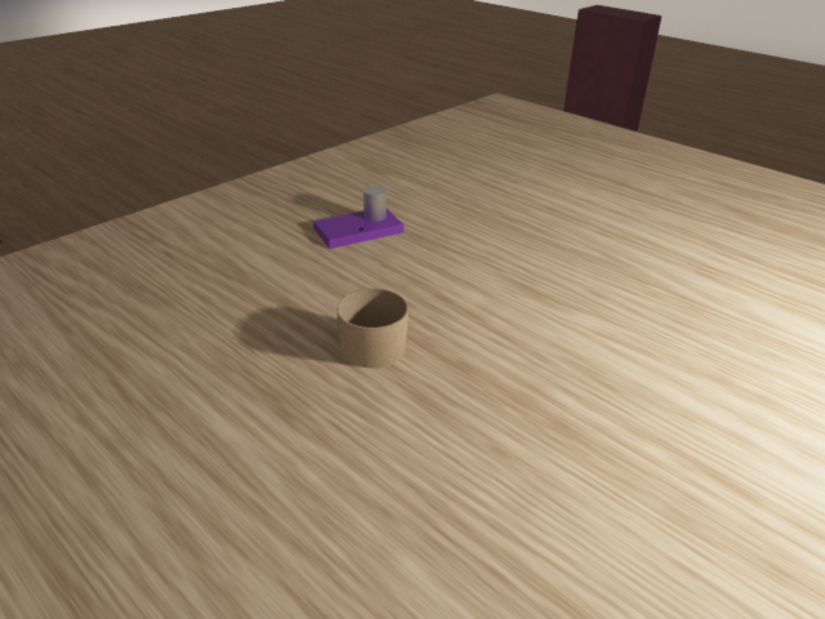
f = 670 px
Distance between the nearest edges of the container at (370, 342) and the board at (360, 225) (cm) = 14
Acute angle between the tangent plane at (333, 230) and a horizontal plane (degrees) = 0
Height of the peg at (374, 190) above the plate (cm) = 3
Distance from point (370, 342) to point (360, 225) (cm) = 22
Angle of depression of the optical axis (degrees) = 34
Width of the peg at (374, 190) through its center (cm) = 2
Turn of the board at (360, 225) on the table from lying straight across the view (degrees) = 27
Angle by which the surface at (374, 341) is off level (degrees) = 88
